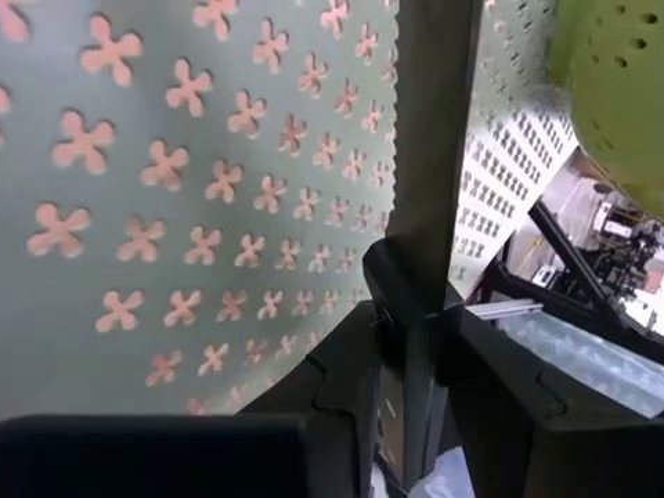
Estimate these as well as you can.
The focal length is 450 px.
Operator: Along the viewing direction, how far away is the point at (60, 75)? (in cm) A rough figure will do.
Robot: 5 centimetres
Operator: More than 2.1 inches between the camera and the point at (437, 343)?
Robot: Yes
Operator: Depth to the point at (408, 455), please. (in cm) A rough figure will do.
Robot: 11 centimetres
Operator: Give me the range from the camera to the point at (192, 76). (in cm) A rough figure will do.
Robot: 6 centimetres
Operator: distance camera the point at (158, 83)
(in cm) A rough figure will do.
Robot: 6 centimetres
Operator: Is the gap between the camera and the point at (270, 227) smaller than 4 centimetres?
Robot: No
